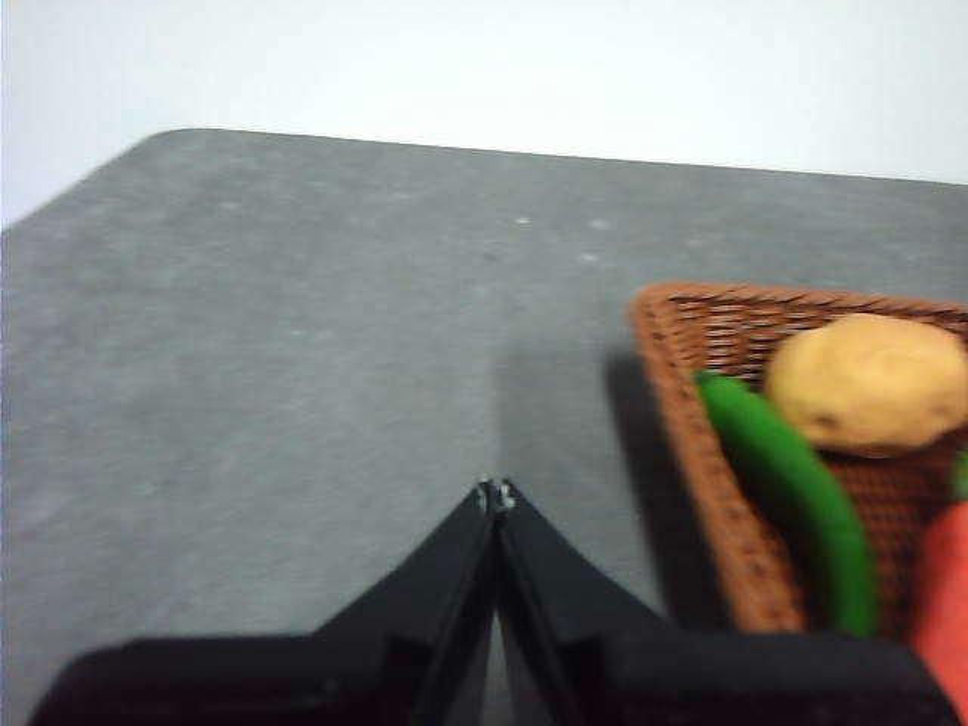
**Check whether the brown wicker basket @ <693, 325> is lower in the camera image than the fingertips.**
No.

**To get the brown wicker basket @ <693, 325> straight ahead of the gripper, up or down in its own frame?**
In gripper coordinates, the vertical direction toward the brown wicker basket @ <693, 325> is down.

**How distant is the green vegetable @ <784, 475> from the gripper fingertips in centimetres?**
Straight-line range from the fingertips to the green vegetable @ <784, 475>: 17.7 cm.

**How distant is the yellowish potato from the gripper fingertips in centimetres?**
Straight-line range from the fingertips to the yellowish potato: 21.8 cm.

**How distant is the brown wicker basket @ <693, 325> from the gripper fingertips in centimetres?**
Straight-line range from the fingertips to the brown wicker basket: 24.6 cm.

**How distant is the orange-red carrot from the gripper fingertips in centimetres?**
Straight-line range from the fingertips to the orange-red carrot: 17.1 cm.

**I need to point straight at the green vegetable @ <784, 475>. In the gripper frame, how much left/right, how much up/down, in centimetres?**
The alignment correction needed for the green vegetable @ <784, 475> in the gripper's own frame is 11.2 cm to the right and 6.3 cm down.

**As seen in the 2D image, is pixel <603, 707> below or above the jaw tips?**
Pixel <603, 707> appears below the jaw tips in the 2D image.

